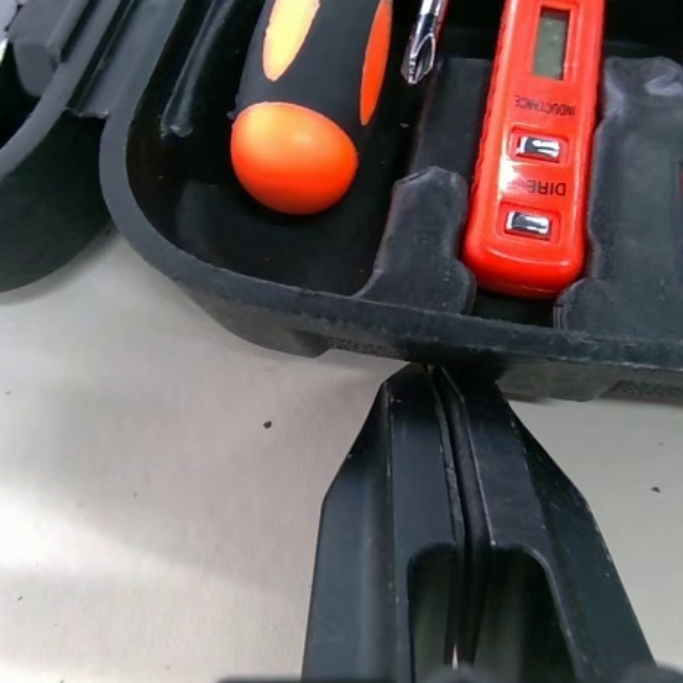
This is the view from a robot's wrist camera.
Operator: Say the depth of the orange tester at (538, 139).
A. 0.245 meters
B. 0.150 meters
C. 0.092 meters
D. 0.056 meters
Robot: C
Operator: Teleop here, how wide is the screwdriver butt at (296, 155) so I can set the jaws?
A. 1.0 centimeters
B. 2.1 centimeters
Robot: B
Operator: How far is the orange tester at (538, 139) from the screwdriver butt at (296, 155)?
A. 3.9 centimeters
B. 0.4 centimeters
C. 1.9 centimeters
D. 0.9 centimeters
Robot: A
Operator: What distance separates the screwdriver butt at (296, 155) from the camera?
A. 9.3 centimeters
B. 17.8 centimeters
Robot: A
